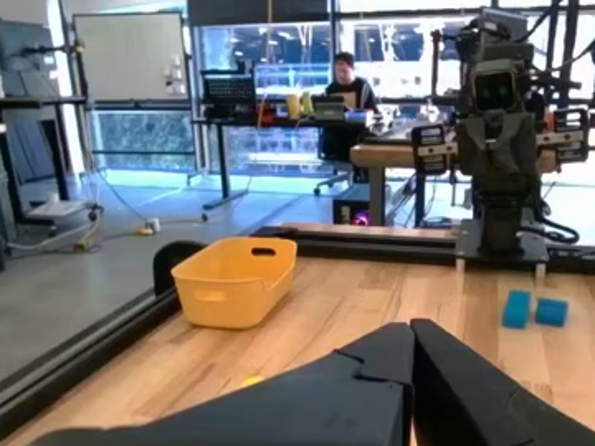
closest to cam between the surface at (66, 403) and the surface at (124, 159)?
The surface at (66, 403).
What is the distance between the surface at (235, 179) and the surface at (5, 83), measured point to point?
~6.5 ft.
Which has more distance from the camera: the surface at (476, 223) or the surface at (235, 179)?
The surface at (235, 179).
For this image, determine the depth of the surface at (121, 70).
~17.4 ft.
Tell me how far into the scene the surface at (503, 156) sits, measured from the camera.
~1.7 ft.
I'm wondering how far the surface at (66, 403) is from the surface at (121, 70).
~17.4 ft.
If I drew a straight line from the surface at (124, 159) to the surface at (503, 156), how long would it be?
~17.4 ft.
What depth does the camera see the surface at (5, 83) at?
~12.7 ft.
